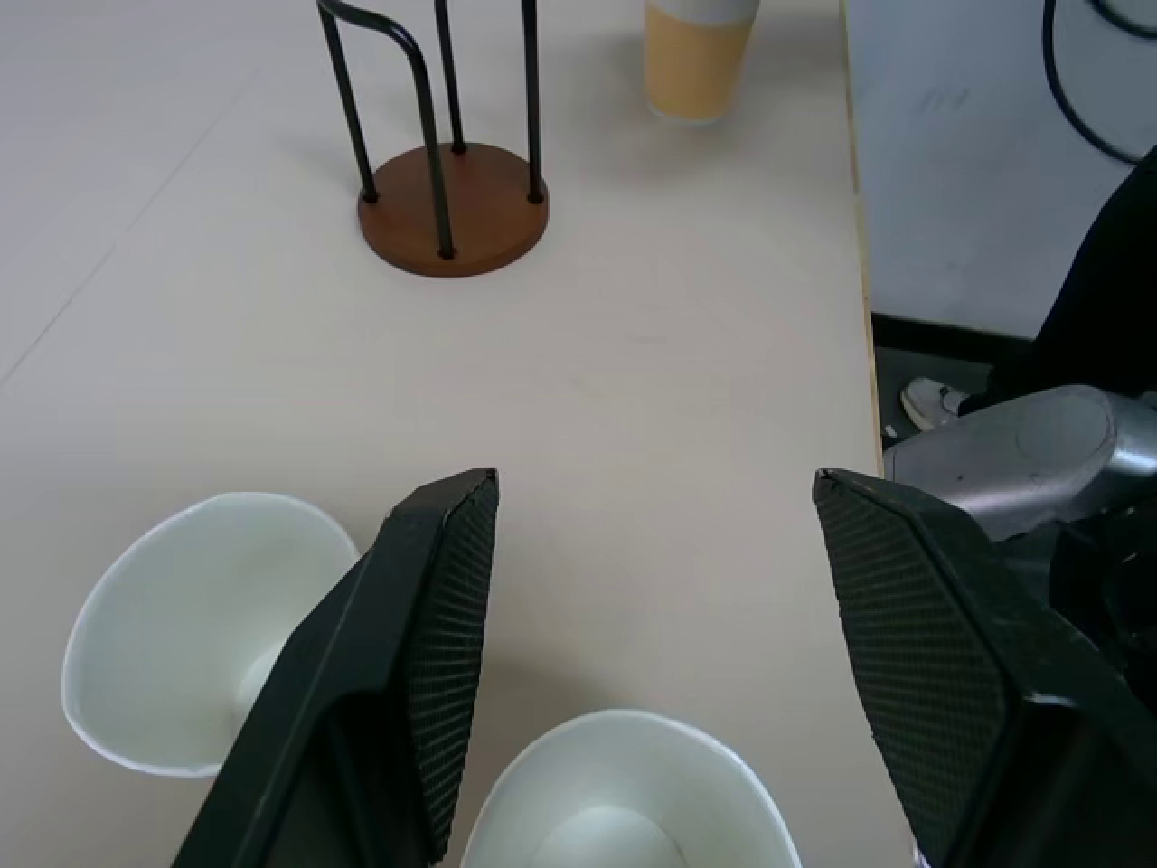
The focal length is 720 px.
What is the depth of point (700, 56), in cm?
40.7
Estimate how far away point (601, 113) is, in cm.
44.9
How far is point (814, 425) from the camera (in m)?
0.328
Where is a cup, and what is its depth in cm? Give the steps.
Location: (696, 37)
Edge pixels: (646, 62), (740, 62)
Size in pixels = 740 − 646 = 94 px
Real size ≈ 5.5 cm
Distance from the camera = focal length × real size ÷ size in pixels = 720 × 5.5 ÷ 94 = 42.1 cm
